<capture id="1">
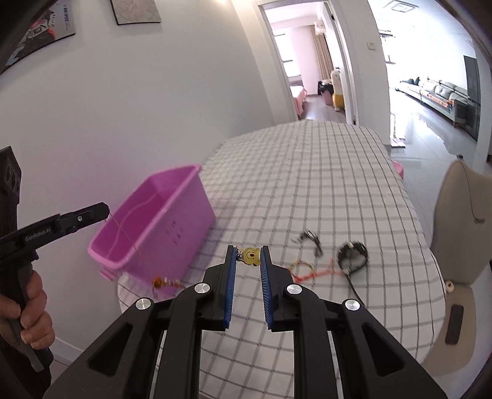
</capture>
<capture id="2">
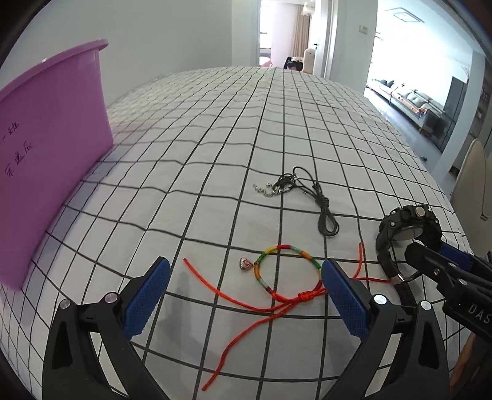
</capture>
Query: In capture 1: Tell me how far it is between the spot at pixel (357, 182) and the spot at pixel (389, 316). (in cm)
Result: Somewhere around 41.7 centimetres.
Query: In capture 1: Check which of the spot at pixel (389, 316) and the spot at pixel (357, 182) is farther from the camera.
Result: The spot at pixel (357, 182), it's more distant.
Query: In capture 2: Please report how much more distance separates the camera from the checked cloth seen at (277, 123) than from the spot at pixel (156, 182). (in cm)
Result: 9.7 centimetres farther.
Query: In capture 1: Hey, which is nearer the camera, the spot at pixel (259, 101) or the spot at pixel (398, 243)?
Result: Looks like the spot at pixel (398, 243).
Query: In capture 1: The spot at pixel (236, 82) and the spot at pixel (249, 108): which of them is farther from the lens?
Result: Looks like the spot at pixel (249, 108).
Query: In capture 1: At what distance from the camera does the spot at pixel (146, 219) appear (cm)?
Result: About 56.8 centimetres.
